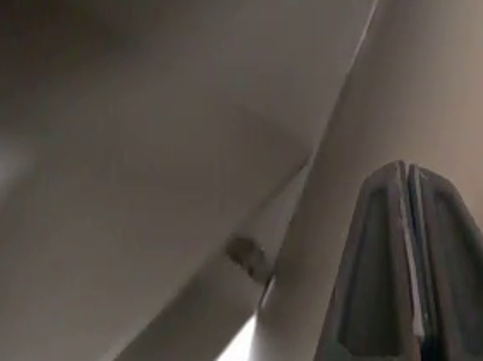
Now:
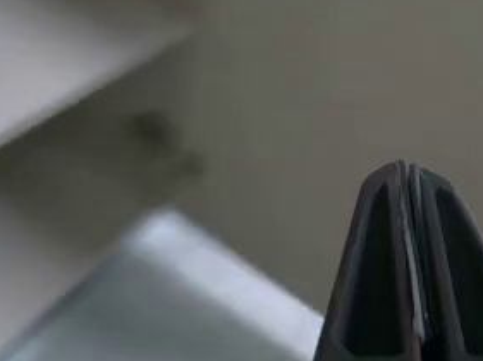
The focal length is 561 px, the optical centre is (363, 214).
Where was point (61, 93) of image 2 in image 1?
[210, 232]
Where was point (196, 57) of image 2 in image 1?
[309, 177]
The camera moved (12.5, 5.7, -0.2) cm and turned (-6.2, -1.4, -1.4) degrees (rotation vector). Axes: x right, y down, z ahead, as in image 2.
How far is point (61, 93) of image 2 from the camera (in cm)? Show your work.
Match in image 1: (210, 232)
Lens distortion: small
Corrected for the turn = (210, 232) rotated by (6.2, 1.4, 1.4) degrees = (225, 168)
Shift in x = 225 − 61 = 164 px
Pixels from centre = 225 − 363 = -138 px
Depth = (focal length × move right − pixels from centre × move ahead) / shift = (561 × 12.5 − (-138) × (-0.2)) / 164 = (7012.5 − 27.6) / 164 = 6984.9 / 164 = 42.6 cm
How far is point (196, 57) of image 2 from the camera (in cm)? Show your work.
Match in image 1: (309, 177)
Lens distortion: small
Corrected for the turn = (309, 177) rotated by (6.2, 1.4, 1.4) degrees = (324, 114)
Shift in x = 324 − 196 = 128 px
Pixels from centre = 324 − 363 = -39 px
Depth = (focal length × move right − pixels from centre × move ahead) / shift = (561 × 12.5 − (-39) × (-0.2)) / 128 = (7012.5 − 7.8) / 128 = 7004.7 / 128 = 54.7 cm
